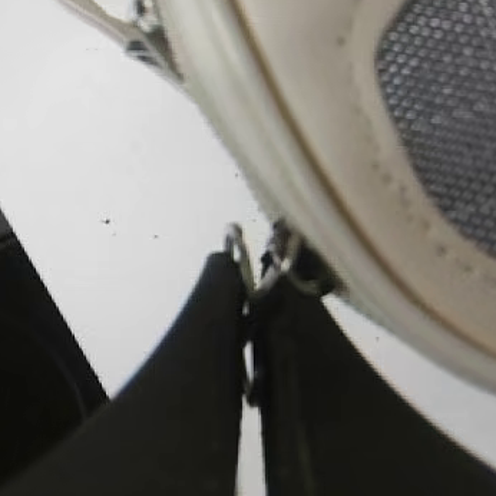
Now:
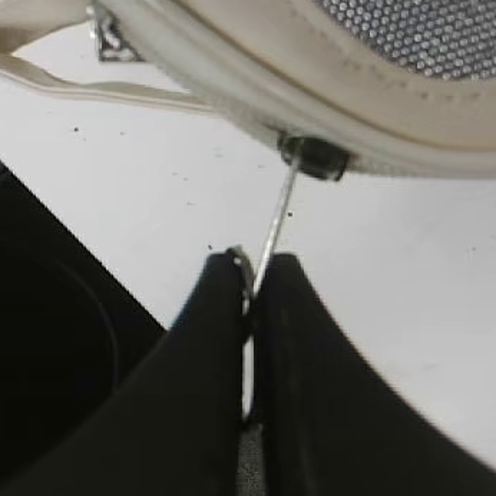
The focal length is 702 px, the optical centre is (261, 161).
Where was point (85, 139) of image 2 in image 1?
[114, 234]
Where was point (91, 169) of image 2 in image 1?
[111, 265]
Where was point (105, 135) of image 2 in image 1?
[136, 230]
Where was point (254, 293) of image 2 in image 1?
on the gripper
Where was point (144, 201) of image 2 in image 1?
[161, 313]
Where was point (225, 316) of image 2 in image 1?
on the gripper
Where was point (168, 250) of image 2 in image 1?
hidden
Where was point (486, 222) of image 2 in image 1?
out of view
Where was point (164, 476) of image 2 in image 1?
on the gripper
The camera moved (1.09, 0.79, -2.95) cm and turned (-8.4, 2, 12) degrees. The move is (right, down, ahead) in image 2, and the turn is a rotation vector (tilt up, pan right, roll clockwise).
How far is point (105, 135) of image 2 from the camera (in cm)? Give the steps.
Match in image 1: (136, 230)
Lens distortion: small
With the camera's turn undone = (136, 230) rotated by (8.4, -2, -12) degrees = (118, 155)
Parallax in y = 155 − 135 = 20 px
Pixels from centre = 155 − 161 = -6 px
Depth = (focal length × move down − pixels from centre × move ahead) ÷ parallax = (702 × 0.79 − (-6) × (-2.95)) ÷ 20 = (554.58 − 17.7) ÷ 20 = 536.88 ÷ 20 = 26.8 cm
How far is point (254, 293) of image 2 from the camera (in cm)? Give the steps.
Match in image 1: it moves with the camera, so can't triangulate
Depth ≈ 10.4 cm
